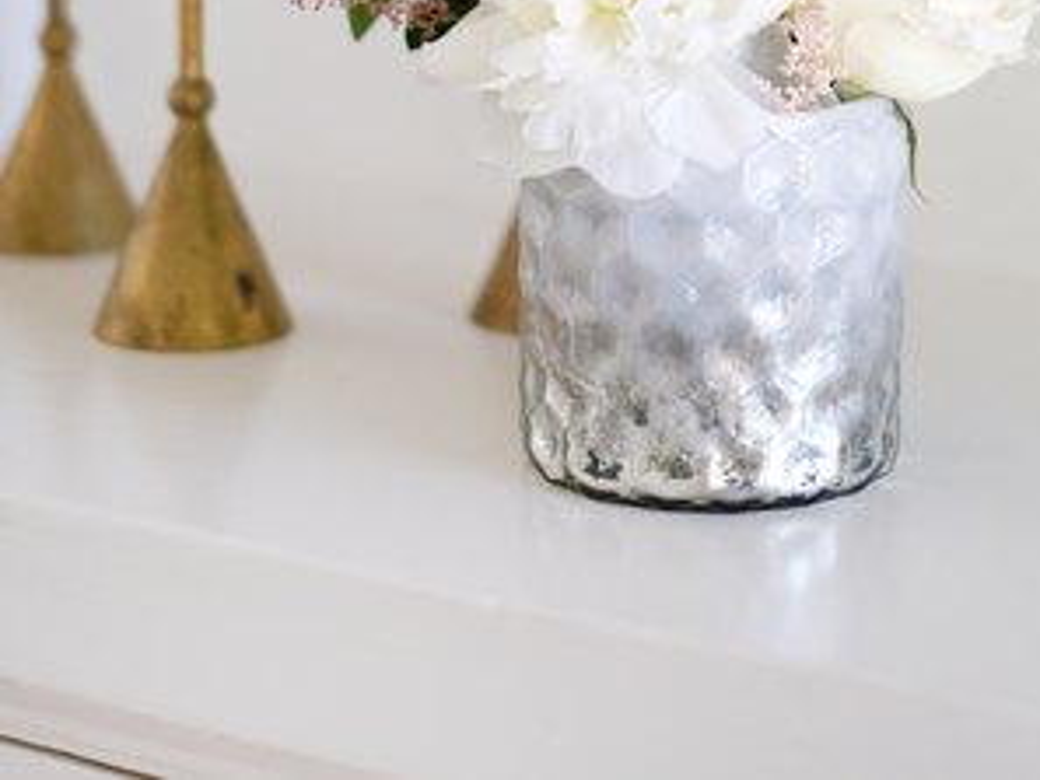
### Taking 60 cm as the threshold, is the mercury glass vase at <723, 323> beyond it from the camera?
yes

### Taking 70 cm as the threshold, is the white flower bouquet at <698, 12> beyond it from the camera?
yes

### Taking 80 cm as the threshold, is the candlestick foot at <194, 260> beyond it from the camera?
yes

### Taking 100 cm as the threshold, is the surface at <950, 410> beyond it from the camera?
yes

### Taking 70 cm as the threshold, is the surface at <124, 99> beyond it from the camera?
yes

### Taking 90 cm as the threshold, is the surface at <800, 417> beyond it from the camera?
yes

